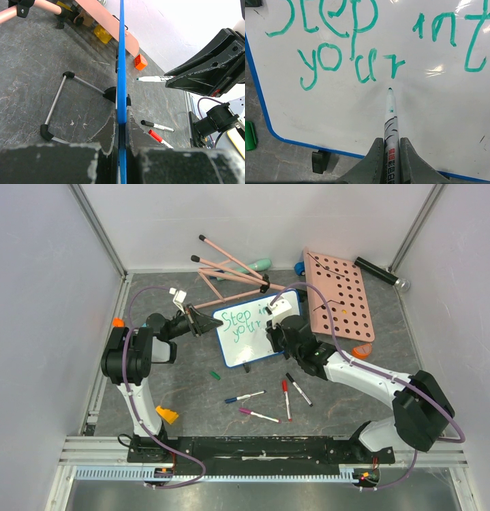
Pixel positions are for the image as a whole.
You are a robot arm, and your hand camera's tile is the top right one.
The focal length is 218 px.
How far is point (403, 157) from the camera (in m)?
0.103
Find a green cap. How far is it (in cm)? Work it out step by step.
Pixel: (248, 134)
Opposite edges: (245, 120), (252, 149)
Size in pixels = √((252 − 245)² + (149 − 120)²) = 30 px
Actual size ≈ 4.1 cm
Depth = focal length × actual size ÷ size in pixels = 218 × 4.1 ÷ 30 = 29.8 cm
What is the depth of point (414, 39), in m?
0.170
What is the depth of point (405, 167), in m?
0.090
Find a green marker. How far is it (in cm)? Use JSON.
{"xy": [389, 114], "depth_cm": 15.3}
